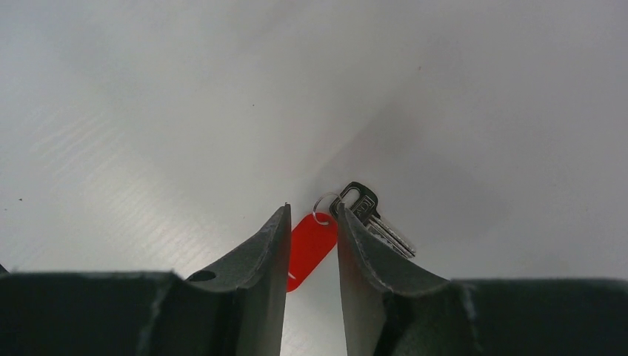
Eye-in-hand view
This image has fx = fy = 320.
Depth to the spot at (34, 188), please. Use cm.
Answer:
16.4 cm
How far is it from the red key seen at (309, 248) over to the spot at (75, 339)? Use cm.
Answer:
14.3 cm
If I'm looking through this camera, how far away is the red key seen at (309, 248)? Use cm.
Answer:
17.0 cm
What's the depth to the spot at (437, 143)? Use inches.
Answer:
6.8 in
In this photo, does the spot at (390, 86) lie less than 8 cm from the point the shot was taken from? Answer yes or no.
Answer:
no
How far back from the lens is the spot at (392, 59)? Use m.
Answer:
0.171 m
